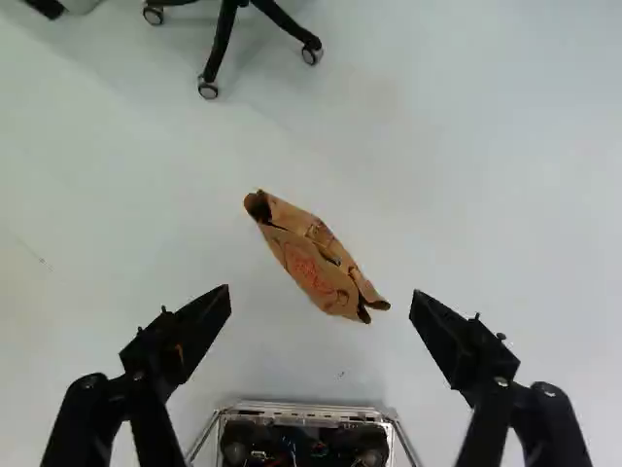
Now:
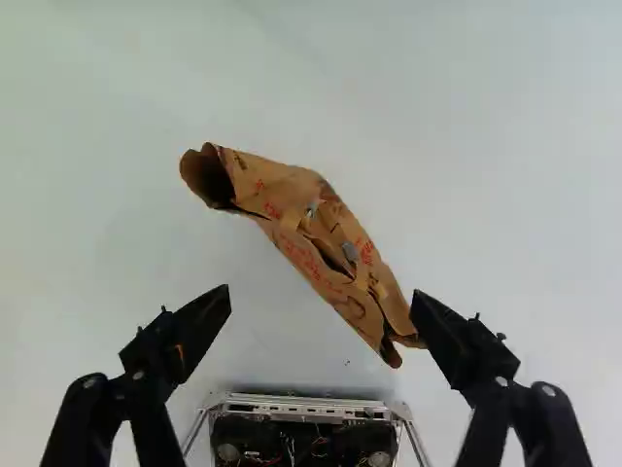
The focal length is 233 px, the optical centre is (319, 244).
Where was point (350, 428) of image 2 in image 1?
[345, 431]
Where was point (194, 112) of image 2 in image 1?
[234, 178]
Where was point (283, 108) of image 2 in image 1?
[293, 176]
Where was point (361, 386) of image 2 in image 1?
[354, 397]
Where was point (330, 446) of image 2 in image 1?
[328, 447]
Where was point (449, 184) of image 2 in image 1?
[410, 224]
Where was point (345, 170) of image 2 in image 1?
[336, 215]
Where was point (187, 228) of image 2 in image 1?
[218, 256]
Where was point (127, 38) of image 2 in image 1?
[193, 132]
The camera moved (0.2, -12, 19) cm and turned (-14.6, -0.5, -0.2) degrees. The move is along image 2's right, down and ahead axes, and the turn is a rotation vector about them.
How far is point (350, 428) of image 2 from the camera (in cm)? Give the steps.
Match in image 1: (345, 431)
Lens distortion: small
With the camera's turn undone = (345, 431) rotated by (14.6, 0.5, 0.2) degrees = (343, 349)
Shift in y = 349 - 428 = -79 px
Pixels from centre = 349 - 244 = 105 px
Depth = (focal length * move down - pixels from centre * move ahead) / shift = (233 * (-12) - 105 * 19) / (-79) = (-2796 - 1995) / (-79) = -4791 / (-79) = 60.6 cm
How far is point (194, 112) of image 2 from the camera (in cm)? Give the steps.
Match in image 1: (234, 178)
Lens distortion: small
With the camera's turn undone = (234, 178) rotated by (14.6, 0.5, 0.2) degrees = (227, 107)
Shift in x = 227 - 194 = 33 px
Pixels from centre = 227 - 319 = -92 px
Depth = (focal length * move right - pixels from centre * move ahead) / shift = (233 * 0.2 - (-92) * 19) / 33 = (46.6 - (-1748)) / 33 = 1794.6 / 33 = 54.4 cm
